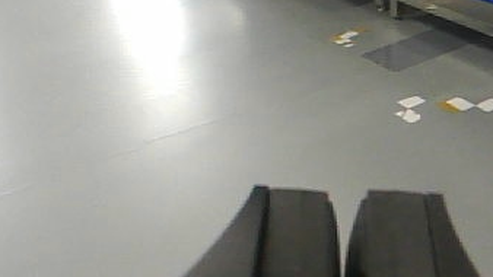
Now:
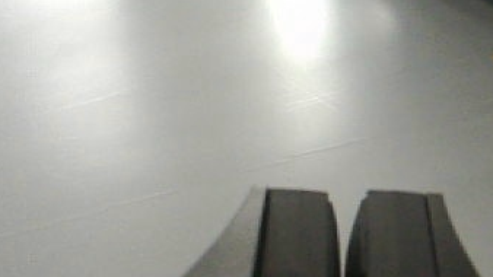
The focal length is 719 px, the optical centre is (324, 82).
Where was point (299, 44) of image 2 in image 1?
[148, 42]
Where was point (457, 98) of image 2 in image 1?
[299, 76]
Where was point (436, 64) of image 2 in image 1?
[279, 49]
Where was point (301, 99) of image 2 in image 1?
[152, 92]
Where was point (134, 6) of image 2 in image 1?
out of view
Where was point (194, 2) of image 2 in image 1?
[37, 11]
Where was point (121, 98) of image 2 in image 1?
out of view
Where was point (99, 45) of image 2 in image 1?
out of view
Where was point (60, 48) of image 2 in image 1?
out of view
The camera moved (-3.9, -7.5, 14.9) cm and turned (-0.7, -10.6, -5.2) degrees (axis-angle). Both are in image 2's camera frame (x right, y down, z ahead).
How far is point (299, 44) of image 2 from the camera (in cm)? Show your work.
Match in image 1: (148, 42)
Lens distortion: small
Corrected for the turn = (148, 42) rotated by (0.7, 10.6, 5.2) degrees = (289, 25)
Shift in y = 25 - 44 = -19 px
Pixels from centre = 25 - 82 = -57 px
Depth = (focal length * move down - pixels from centre * move ahead) / shift = (719 * (-7.5) - (-57) * 14.9) / (-19) = (-5392.5 - (-849.3)) / (-19) = -4543.2 / (-19) = 239.1 cm
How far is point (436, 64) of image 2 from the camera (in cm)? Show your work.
Match in image 1: (279, 49)
Lens distortion: small
Corrected for the turn = (279, 49) rotated by (0.7, 10.6, 5.2) degrees = (416, 42)
Shift in y = 42 - 64 = -22 px
Pixels from centre = 42 - 82 = -40 px
Depth = (focal length * move down - pixels from centre * move ahead) / shift = (719 * (-7.5) - (-40) * 14.9) / (-22) = (-5392.5 - (-596)) / (-22) = -4796.5 / (-22) = 218.0 cm
